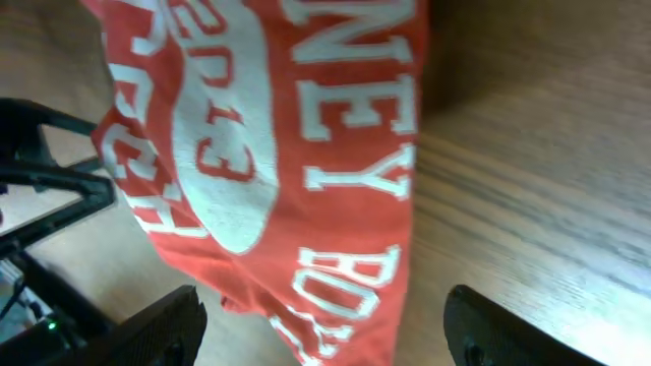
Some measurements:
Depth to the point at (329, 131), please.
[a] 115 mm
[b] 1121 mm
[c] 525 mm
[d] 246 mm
[a]
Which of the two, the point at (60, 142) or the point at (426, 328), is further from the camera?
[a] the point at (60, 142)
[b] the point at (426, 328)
[a]
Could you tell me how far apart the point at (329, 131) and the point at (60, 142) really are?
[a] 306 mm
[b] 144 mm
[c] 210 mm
[a]
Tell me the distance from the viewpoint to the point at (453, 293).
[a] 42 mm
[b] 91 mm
[b]
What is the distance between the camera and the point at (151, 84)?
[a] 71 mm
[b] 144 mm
[b]
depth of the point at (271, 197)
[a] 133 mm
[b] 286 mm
[a]
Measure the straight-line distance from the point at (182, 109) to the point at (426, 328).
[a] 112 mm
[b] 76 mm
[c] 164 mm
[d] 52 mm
[c]
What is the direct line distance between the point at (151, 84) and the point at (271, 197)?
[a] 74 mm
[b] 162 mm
[a]
